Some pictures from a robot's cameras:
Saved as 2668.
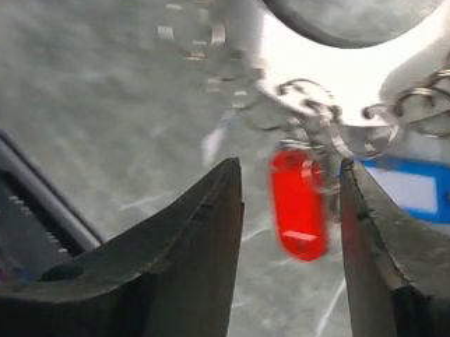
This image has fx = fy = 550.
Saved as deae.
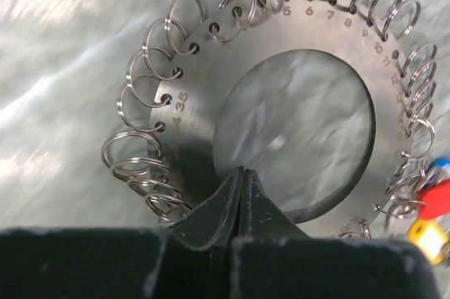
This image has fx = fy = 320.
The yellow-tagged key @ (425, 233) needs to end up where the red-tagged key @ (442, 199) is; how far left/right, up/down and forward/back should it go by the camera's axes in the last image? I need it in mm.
Right 2 mm, up 25 mm, back 15 mm
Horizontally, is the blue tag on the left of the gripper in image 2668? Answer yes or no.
No
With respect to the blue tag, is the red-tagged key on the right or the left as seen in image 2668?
Left
